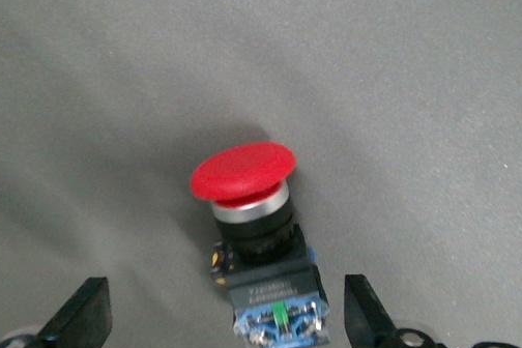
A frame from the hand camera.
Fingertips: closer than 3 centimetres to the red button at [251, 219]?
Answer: No
